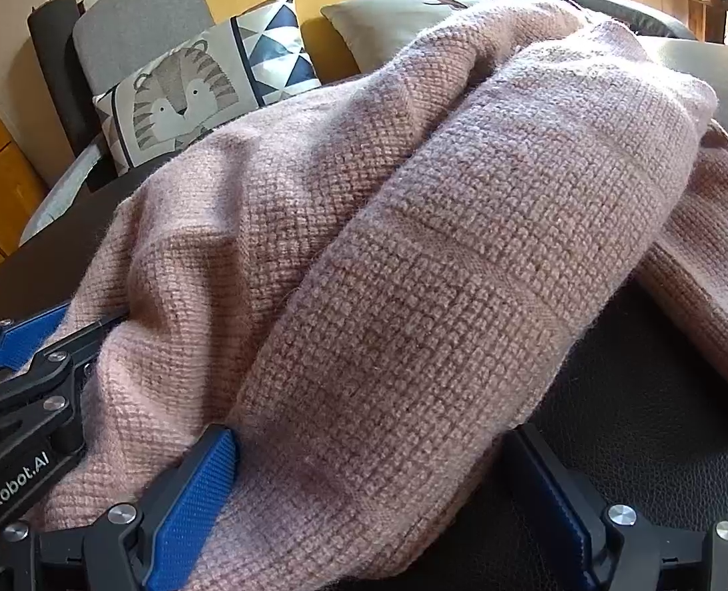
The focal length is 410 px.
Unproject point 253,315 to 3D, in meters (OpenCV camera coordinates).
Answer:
(-0.030, 0.005, 0.110)

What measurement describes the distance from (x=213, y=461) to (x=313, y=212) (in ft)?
0.238

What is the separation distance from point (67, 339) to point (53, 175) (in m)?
1.561

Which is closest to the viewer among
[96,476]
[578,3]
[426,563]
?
[96,476]

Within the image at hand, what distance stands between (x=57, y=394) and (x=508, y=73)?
17.5 centimetres

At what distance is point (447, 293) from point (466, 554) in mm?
83

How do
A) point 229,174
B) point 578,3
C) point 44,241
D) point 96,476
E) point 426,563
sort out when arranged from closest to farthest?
point 96,476, point 426,563, point 229,174, point 44,241, point 578,3

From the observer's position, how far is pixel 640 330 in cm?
13.7

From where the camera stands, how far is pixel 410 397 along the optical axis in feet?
0.293

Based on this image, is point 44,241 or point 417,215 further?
point 44,241

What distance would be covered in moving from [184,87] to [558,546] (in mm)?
909

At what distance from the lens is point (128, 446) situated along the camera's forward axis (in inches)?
3.62

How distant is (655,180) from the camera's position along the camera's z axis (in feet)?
0.311

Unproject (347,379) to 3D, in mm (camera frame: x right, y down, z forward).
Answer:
(-4, 20, 95)

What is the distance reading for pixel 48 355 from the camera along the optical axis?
0.104 m

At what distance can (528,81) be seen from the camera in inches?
4.49

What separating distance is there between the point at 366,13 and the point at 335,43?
113 millimetres

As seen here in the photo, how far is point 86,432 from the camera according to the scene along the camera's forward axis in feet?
0.301

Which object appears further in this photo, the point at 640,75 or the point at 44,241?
the point at 44,241

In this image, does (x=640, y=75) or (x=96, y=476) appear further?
(x=640, y=75)

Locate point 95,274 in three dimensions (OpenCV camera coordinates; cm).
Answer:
(-11.4, -1.1, 14.7)

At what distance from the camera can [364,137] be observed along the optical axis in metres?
0.120

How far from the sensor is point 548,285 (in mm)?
89
